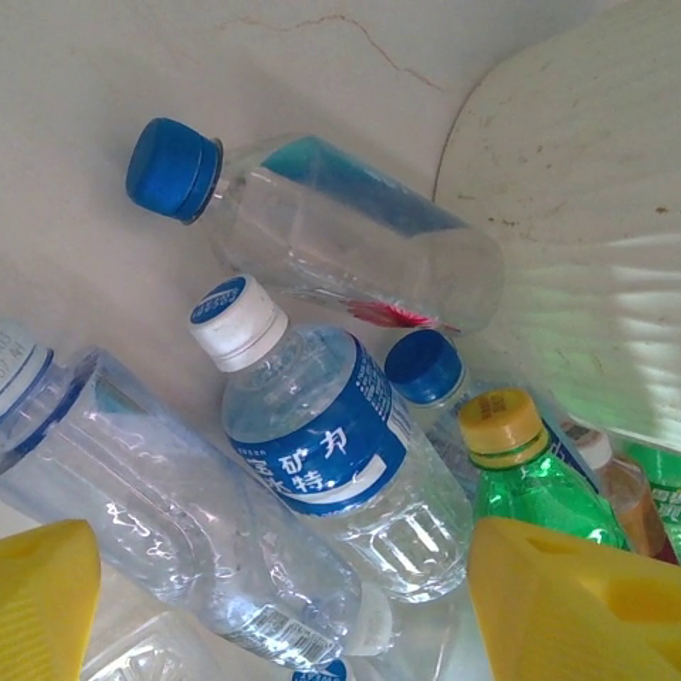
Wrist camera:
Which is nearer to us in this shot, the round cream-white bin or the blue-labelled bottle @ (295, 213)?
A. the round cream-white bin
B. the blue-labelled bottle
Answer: B
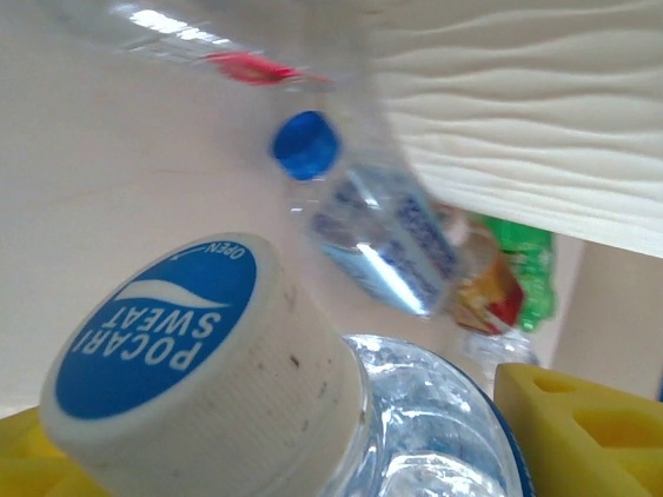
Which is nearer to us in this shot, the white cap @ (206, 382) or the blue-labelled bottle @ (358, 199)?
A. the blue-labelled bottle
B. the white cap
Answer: B
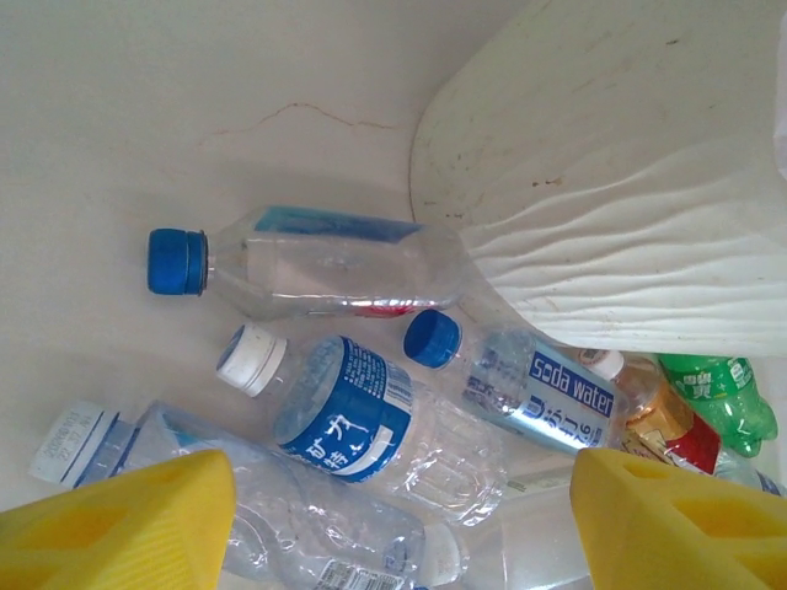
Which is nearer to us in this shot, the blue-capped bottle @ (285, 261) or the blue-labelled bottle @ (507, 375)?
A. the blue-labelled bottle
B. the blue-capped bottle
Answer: B
